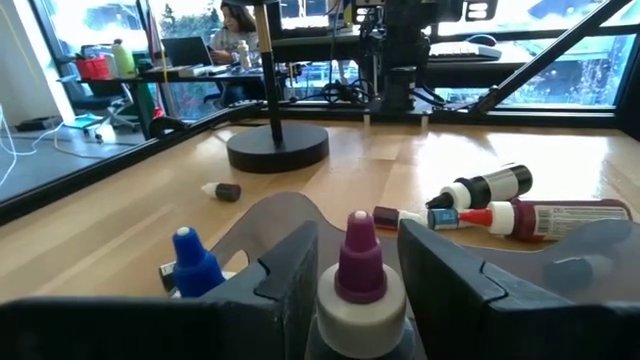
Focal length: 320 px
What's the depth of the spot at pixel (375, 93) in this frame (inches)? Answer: 32.5in
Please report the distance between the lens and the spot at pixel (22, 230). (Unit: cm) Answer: 34.1cm
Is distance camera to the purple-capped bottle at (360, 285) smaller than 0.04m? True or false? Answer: False
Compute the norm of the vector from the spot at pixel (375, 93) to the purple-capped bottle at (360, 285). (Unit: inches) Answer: 31.2in
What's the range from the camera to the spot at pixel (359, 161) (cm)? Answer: 46.5cm
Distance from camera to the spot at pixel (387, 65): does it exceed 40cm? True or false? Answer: True
